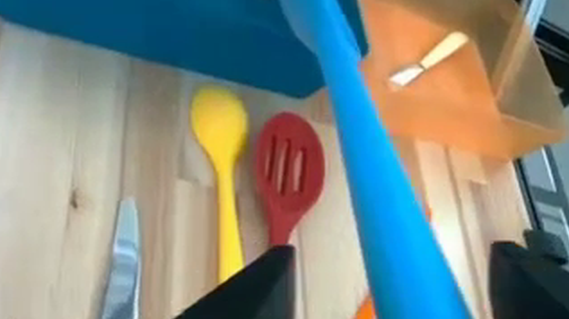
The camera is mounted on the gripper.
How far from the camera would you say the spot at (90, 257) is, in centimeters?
approx. 32.5 centimeters
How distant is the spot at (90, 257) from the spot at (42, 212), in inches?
approx. 1.4 inches
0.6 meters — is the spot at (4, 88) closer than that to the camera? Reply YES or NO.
YES
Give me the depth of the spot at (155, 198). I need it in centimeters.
approx. 36.3 centimeters
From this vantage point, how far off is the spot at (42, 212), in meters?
approx. 0.325 meters
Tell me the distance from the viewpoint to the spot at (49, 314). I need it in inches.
approx. 11.8 inches
